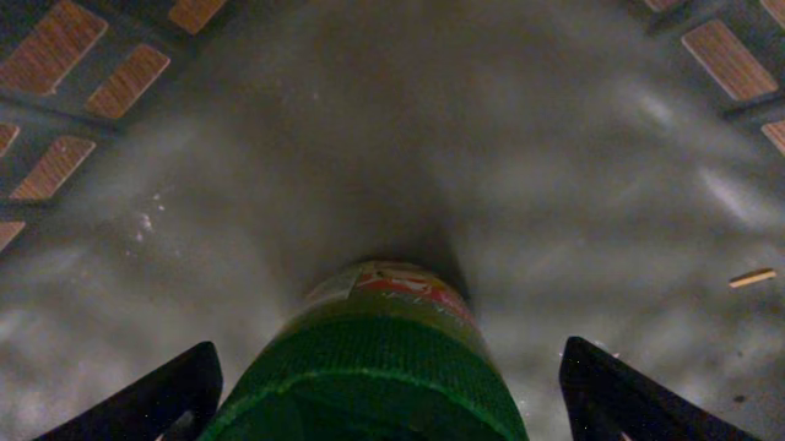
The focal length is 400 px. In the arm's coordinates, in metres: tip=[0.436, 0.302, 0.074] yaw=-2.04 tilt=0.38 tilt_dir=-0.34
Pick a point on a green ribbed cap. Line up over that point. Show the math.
Green ribbed cap: pixel (373, 380)
Where the gripper would land: (389, 362)
Error right in the picture: about -0.001 m
Error up in the picture: about 0.010 m (measured in the arm's xy plane; from this camera angle, the point appears below the landing spot)
Picture right, in the arm's axes = (cos(yaw), sin(yaw)) = (cos(-2.04), sin(-2.04)) = (-0.452, -0.892)
Picture up, in the arm's axes = (-sin(yaw), cos(yaw)) = (0.892, -0.452)
Move = error right * picture right + error up * picture up = -0.001 * (-0.452, -0.892) + 0.010 * (0.892, -0.452) = (0.009, -0.004) m
Goal = tip + move = (0.436, 0.302) + (0.009, -0.004) = (0.445, 0.298) m
Length of the move = sqrt(0.009^2 + (-0.004)^2) = 0.010 m
Lined up before moving (within 0.02 m)? 0.010 < 0.02, so yes
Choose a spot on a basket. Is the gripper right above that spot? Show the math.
Basket: pixel (553, 159)
Where the gripper would land: (389, 362)
Error right in the picture: about 0.054 m
Error up in the picture: about 0.052 m
Picture right, in the arm's axes = (cos(yaw), sin(yaw)) = (cos(-2.04), sin(-2.04)) = (-0.452, -0.892)
Picture up, in the arm's axes = (-sin(yaw), cos(yaw)) = (0.892, -0.452)
Move = error right * picture right + error up * picture up = 0.054 * (-0.452, -0.892) + 0.052 * (0.892, -0.452) = (0.022, -0.072) m
Goal = tip + move = (0.436, 0.302) + (0.022, -0.072) = (0.458, 0.230) m
Length of the move = sqrt(0.022^2 + (-0.072)^2) = 0.075 m
Lined up (within 0.02 m)? 0.075 >= 0.02, so no
